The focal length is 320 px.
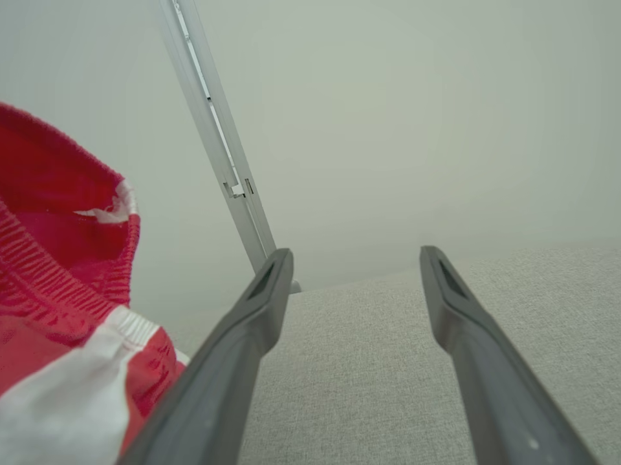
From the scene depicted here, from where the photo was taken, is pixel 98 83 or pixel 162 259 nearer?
pixel 98 83

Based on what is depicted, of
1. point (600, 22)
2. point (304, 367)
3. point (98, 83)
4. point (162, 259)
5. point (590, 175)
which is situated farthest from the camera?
point (162, 259)

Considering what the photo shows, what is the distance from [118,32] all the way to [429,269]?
31.07 inches

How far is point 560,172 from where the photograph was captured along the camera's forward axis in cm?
61.4

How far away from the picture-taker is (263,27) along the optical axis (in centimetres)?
60.5

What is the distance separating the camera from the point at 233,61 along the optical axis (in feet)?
2.083

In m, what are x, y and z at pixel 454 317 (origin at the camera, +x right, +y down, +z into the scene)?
(0.037, 0.022, 0.079)

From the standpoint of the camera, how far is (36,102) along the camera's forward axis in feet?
2.337

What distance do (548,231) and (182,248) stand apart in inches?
33.56

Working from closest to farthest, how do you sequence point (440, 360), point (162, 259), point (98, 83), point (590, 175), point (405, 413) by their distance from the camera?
1. point (405, 413)
2. point (440, 360)
3. point (590, 175)
4. point (98, 83)
5. point (162, 259)

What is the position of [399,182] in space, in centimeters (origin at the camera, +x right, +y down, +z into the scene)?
(19.2, -10.8, 67.3)

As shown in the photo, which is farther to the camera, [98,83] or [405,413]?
[98,83]

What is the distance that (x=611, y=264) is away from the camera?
0.336m

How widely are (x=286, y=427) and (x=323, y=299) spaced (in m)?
0.191

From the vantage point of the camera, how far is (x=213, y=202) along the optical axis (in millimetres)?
751

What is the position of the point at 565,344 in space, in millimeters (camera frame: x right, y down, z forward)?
(221, 98, 253)

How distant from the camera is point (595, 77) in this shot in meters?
0.542

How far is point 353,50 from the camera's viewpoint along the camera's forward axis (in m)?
0.596

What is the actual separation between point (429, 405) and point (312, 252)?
1.760ft

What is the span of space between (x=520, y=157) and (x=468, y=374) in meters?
0.702

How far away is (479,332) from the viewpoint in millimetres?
73

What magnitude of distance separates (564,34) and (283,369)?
28.95 inches

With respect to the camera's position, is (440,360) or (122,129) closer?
(440,360)
